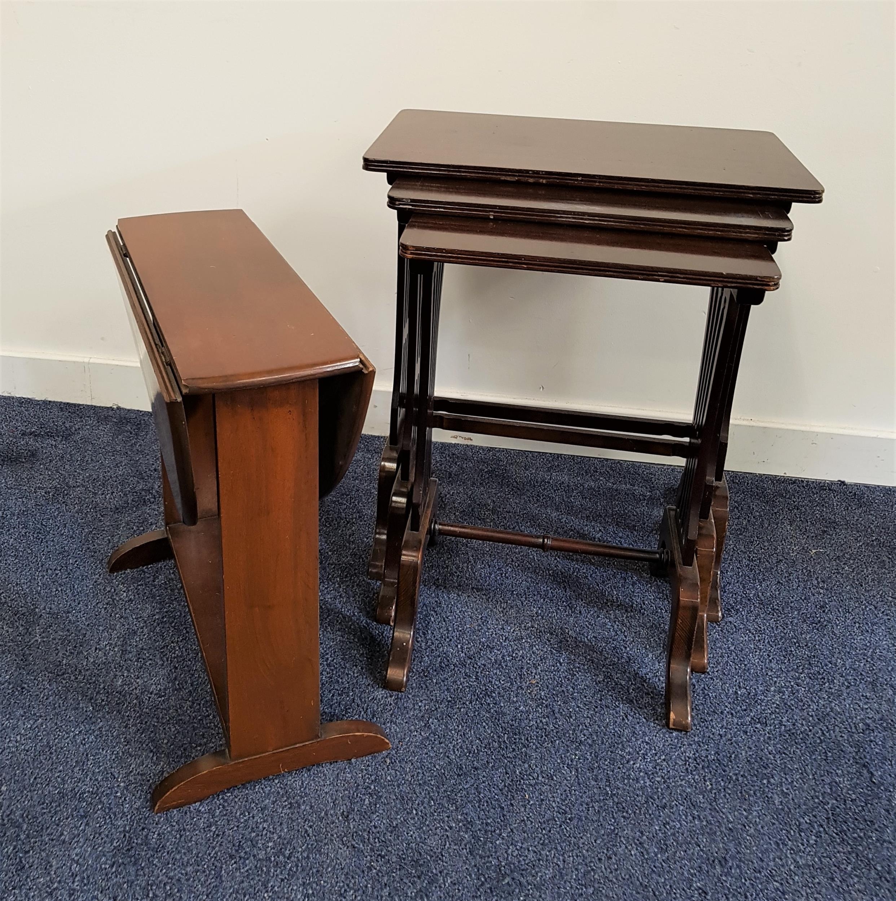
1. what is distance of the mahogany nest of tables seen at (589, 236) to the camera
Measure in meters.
about 1.34 m
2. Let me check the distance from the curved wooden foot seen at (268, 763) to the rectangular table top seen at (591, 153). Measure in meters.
about 0.73 m
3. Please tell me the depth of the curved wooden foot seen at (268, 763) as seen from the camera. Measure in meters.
about 1.36 m
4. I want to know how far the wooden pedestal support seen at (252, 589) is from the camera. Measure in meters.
about 1.27 m
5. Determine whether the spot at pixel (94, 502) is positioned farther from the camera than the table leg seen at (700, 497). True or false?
true
